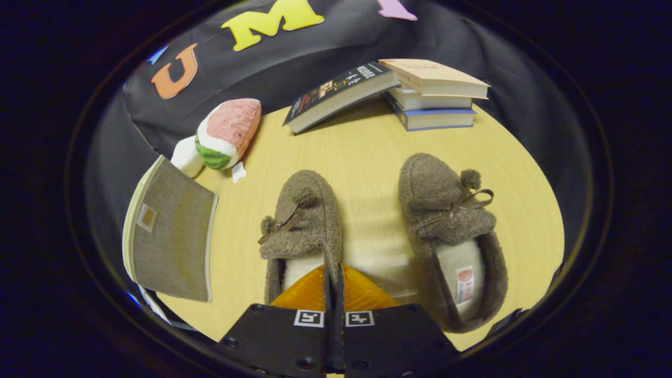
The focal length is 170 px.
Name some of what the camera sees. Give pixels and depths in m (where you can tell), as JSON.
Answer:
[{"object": "black cloth wall", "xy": [325, 47]}, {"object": "storage box", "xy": [170, 231]}, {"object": "plush toy", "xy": [227, 134], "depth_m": 0.292}, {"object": "pale wooden tabletop", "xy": [362, 153], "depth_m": 0.265}]

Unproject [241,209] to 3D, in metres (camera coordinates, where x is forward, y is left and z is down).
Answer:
(0.258, 0.173, 0.036)

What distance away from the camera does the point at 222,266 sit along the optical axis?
19.4cm

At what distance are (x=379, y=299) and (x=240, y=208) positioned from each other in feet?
0.90

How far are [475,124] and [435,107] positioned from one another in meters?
0.12

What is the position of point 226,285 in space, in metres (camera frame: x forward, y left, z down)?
(0.171, 0.175, 0.163)

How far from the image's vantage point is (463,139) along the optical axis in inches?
9.14

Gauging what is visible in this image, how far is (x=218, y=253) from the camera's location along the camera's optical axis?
0.21 metres

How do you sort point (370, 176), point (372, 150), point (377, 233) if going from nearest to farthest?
point (377, 233), point (370, 176), point (372, 150)

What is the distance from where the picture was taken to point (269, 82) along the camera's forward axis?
0.47 metres

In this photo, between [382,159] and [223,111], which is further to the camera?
[223,111]

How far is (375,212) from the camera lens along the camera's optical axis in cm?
19.5

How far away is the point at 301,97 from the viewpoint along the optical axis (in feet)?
1.34

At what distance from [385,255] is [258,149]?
381 millimetres

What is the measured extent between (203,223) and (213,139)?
0.20m

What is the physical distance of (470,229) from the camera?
11.1 centimetres

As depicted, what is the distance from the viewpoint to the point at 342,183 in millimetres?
236

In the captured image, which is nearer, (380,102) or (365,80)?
(365,80)
